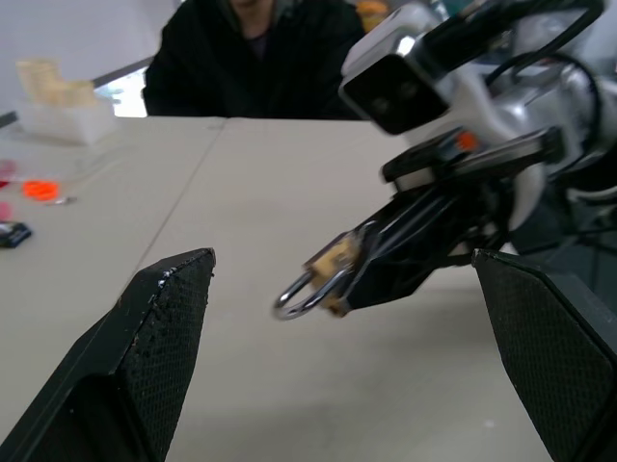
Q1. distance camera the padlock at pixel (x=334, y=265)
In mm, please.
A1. 130mm.

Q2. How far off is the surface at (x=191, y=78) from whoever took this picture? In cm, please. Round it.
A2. 90cm or so.

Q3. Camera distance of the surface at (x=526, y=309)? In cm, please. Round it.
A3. Roughly 8cm.

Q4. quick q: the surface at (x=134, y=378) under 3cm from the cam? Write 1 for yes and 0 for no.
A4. 0

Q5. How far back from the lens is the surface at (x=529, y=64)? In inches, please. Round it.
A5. Looks like 9in.

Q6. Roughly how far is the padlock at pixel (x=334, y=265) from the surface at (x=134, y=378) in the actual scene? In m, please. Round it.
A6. 0.08m or so.

